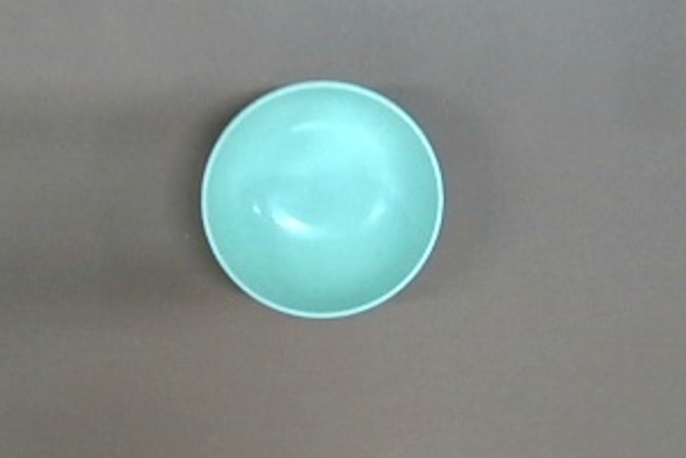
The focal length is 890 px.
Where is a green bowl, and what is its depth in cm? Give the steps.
Position in the image: (323, 184)
Opposite edges: (202, 200), (442, 200)
Span in pixels = 442 - 202 = 240 px
Physical span ~ 13.9 cm
Depth = focal length * physical span / span in pixels = 890 * 13.9 / 240 = 51.5 cm
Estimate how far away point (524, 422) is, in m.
0.571
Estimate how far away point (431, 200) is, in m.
0.511
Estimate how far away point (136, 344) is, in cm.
56.1
